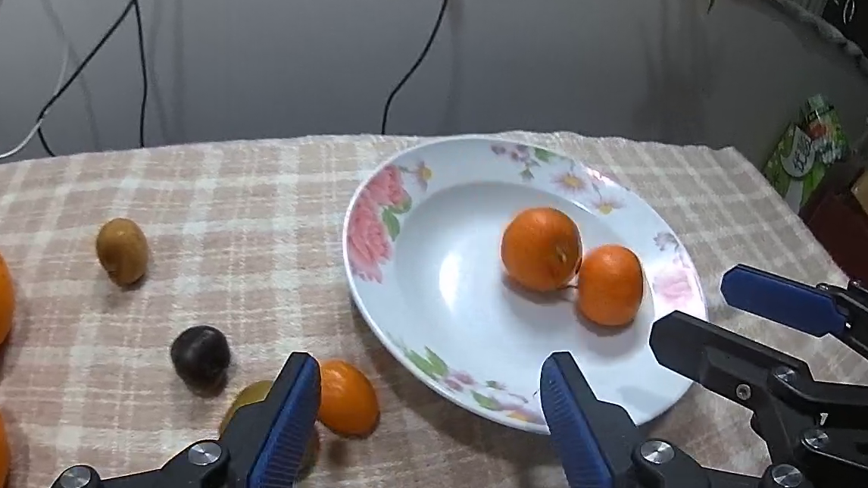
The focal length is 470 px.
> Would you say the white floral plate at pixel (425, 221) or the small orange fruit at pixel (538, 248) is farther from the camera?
the white floral plate
